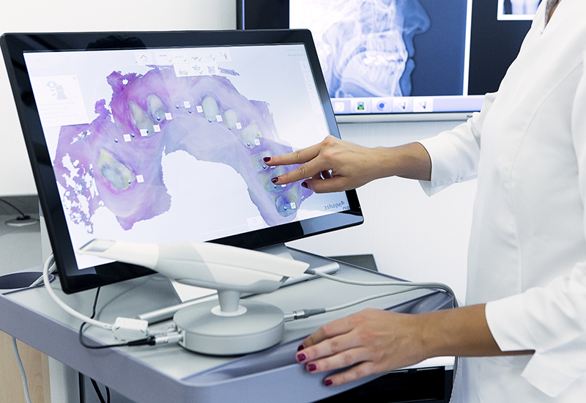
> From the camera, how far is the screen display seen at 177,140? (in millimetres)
1303 millimetres
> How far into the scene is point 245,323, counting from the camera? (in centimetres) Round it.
115 centimetres
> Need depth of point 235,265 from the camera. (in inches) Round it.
45 inches
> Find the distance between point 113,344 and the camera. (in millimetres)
1140 millimetres
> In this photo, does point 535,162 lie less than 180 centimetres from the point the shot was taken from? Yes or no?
yes
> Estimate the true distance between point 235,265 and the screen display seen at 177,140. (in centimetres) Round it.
26 centimetres
